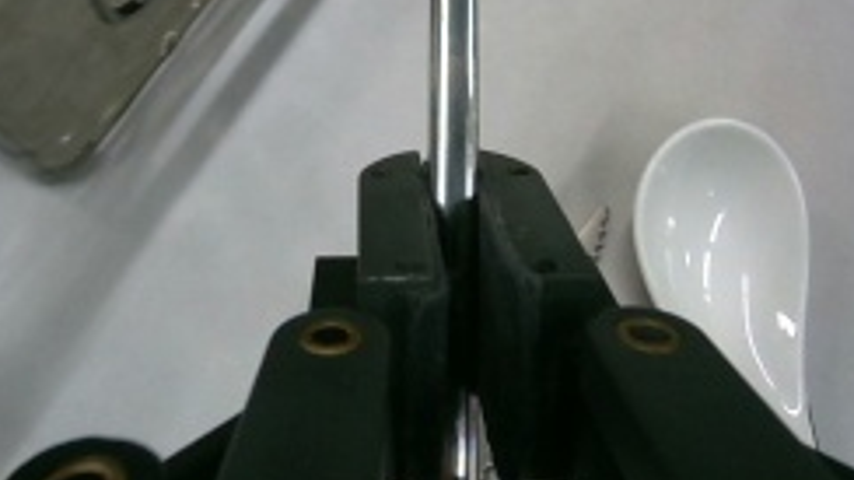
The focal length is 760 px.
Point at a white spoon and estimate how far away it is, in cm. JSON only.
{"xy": [719, 204], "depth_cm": 17.7}
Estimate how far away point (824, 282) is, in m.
0.188
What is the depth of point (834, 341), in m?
0.183
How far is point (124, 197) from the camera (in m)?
0.185
